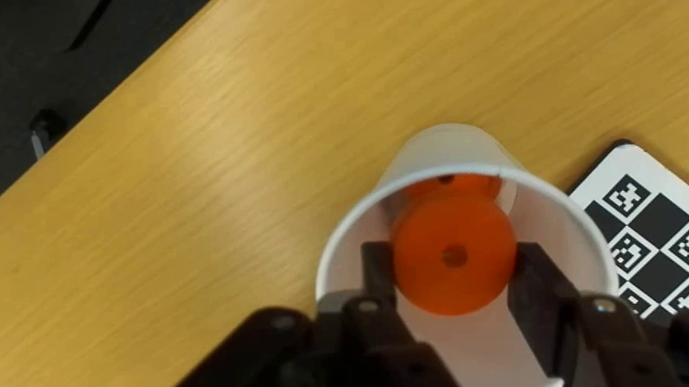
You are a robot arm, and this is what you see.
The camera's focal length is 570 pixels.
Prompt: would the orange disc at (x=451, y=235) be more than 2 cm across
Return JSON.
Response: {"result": true}

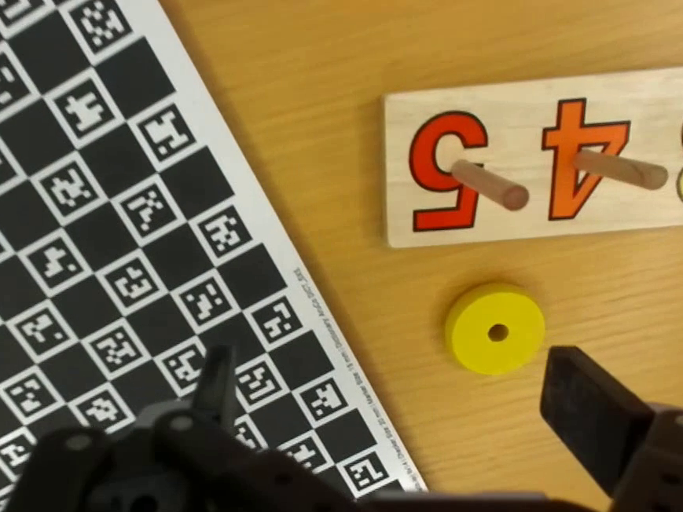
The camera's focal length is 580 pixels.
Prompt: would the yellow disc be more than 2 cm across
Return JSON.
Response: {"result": true}

